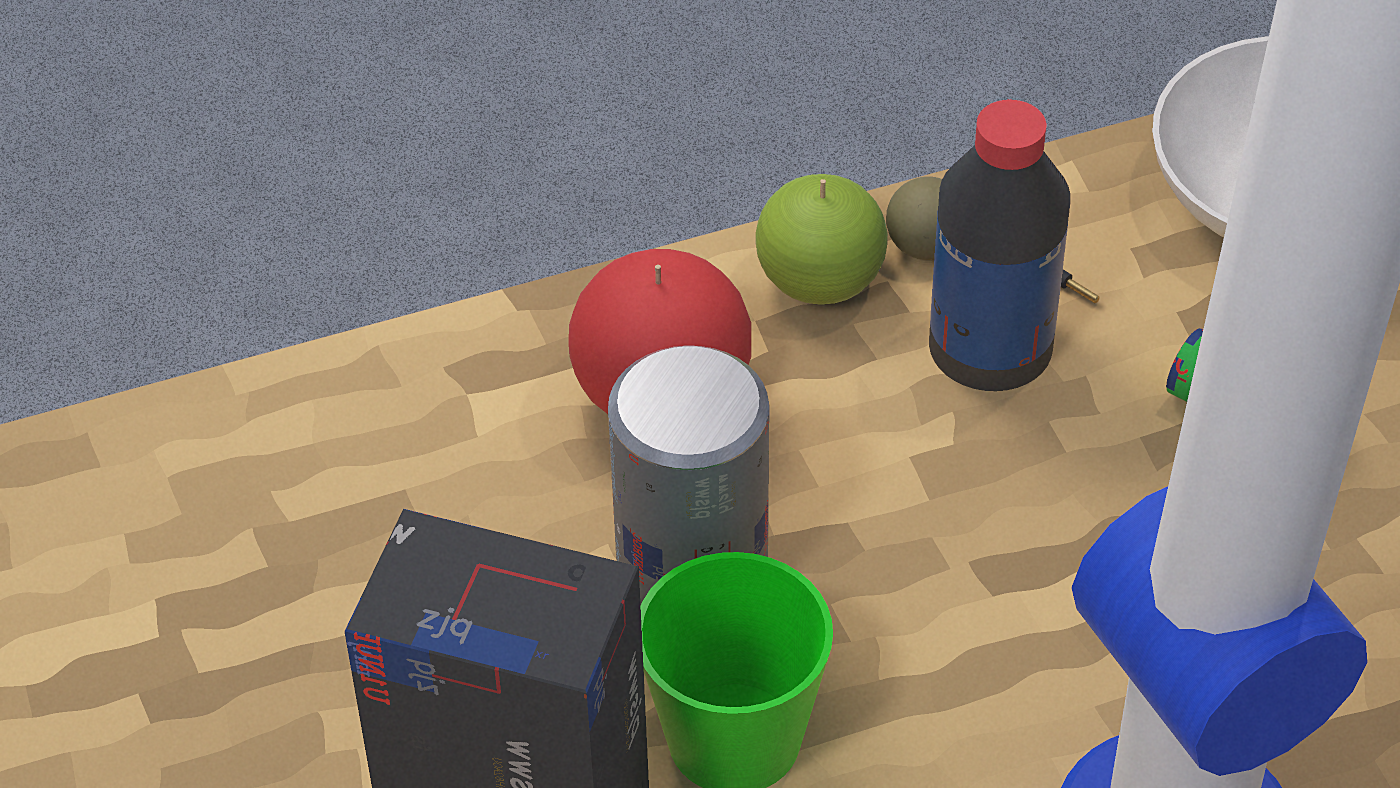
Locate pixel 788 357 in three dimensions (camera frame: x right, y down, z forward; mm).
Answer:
(41, -17, 1387)

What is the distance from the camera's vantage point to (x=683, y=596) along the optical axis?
4.002ft

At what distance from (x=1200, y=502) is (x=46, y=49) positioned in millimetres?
2117

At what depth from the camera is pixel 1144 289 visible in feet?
4.634

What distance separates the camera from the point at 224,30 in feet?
9.619

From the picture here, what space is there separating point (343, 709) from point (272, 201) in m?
1.569

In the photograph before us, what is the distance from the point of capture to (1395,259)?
2.973ft

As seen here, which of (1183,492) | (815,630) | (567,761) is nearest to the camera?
(1183,492)

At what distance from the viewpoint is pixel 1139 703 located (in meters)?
1.097

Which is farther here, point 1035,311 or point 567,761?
point 1035,311

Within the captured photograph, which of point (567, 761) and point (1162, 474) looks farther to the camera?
point (1162, 474)

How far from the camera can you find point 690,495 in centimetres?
120.6

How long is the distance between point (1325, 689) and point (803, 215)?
401 mm

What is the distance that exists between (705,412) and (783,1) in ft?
5.869

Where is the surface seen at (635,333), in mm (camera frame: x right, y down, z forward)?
(-28, -27, 1305)

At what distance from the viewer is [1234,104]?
147.2cm

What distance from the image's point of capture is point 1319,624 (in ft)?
3.397
